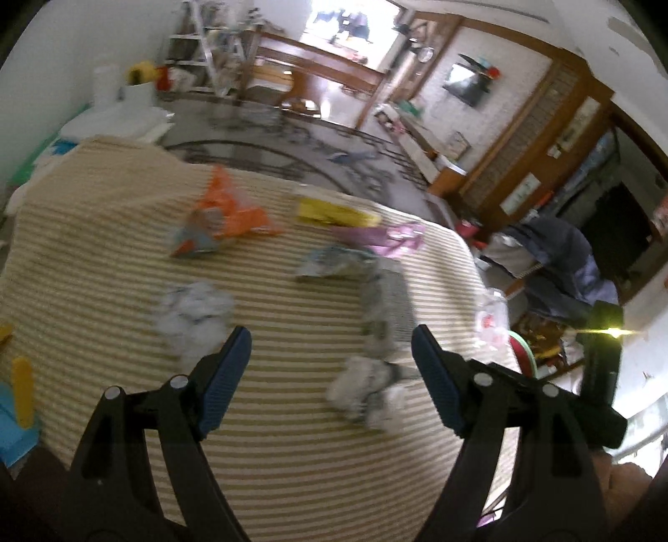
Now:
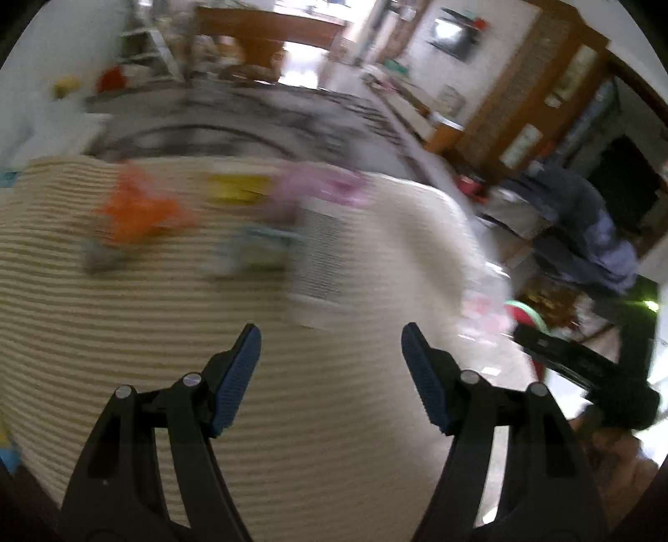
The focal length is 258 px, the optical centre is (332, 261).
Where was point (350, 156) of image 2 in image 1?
[388, 196]
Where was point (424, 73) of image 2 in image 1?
[435, 116]
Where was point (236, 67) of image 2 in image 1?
[285, 96]
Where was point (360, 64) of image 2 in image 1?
[376, 102]
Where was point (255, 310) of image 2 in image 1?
[331, 310]
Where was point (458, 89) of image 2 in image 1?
[465, 134]
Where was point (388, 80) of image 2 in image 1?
[399, 120]
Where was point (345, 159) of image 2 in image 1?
[384, 199]
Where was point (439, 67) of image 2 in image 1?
[450, 111]
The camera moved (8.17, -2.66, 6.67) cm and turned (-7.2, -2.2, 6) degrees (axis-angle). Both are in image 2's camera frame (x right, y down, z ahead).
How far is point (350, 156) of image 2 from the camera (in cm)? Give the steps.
Same point in image 1: (388, 196)
Lens distortion: too large to triangulate
Depth by eye: about 40.6 cm
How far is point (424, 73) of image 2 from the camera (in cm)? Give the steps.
Same point in image 1: (435, 116)
Lens distortion: too large to triangulate
Depth by eye: about 251.0 cm
